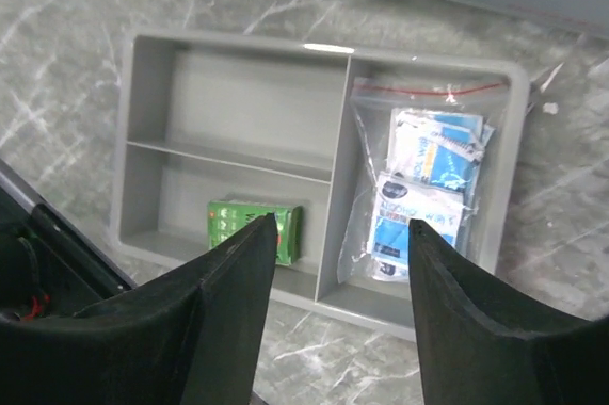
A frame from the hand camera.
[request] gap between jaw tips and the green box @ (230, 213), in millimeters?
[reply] around 150 millimeters
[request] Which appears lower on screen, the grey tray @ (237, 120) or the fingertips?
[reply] the fingertips
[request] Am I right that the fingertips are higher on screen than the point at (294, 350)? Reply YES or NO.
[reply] YES
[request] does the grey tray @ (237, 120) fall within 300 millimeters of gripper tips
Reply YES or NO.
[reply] YES
